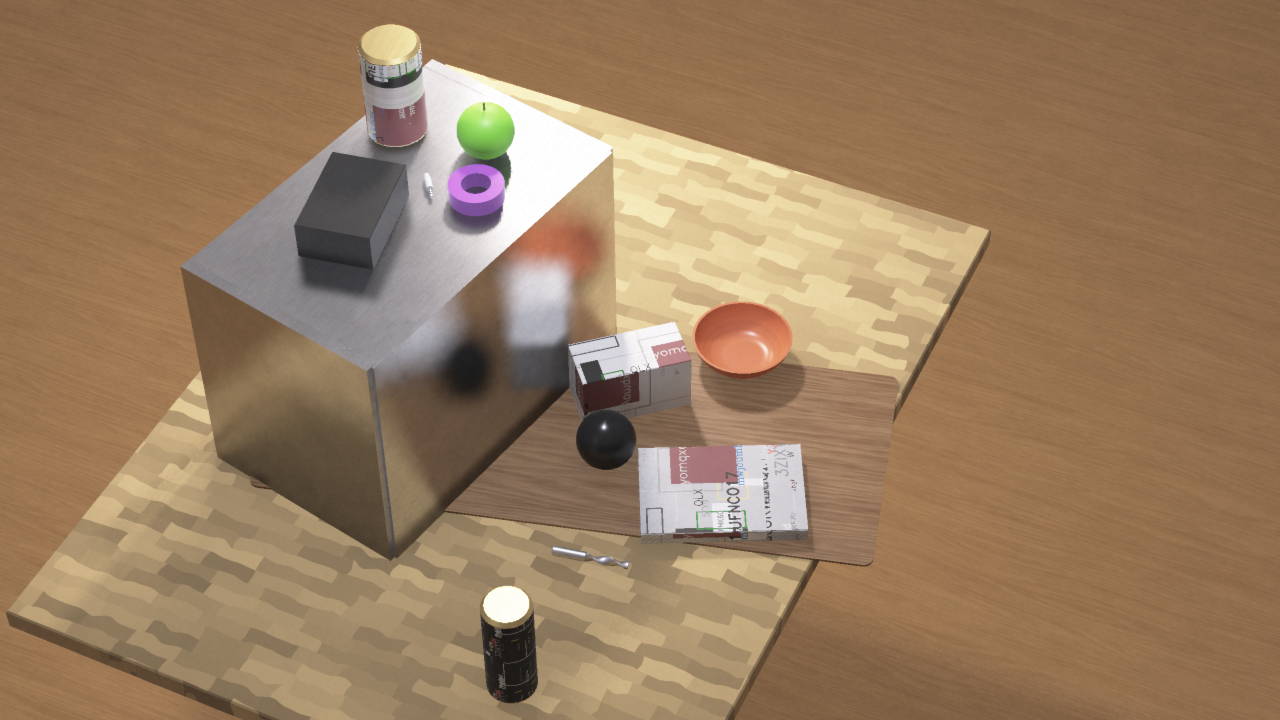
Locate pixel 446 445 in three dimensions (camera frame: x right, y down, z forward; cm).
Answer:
(-20.6, 9.1, 269.8)

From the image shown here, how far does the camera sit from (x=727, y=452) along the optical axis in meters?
2.793

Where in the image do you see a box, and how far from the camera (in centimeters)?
[631,372], 279.9 centimeters

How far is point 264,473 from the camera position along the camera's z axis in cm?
277.2

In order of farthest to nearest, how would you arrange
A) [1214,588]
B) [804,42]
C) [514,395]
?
[804,42]
[1214,588]
[514,395]

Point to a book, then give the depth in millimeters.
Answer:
(722,494), 2751 millimeters

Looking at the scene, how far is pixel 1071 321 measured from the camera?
4.055m

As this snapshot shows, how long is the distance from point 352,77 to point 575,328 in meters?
1.770

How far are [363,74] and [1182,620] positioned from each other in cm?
159.9

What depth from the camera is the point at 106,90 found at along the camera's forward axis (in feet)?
14.639

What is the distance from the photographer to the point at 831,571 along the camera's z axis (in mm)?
3708

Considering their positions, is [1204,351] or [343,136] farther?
[1204,351]

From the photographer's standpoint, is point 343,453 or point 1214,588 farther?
point 1214,588

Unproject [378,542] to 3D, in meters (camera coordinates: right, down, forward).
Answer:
(-0.280, 0.195, 2.706)

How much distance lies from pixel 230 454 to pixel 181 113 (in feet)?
5.723

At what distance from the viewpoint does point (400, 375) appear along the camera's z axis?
2551 millimetres

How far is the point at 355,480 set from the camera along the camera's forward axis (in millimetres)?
2653

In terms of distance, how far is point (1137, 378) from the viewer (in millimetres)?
3968

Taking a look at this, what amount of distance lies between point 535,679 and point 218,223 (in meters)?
1.836
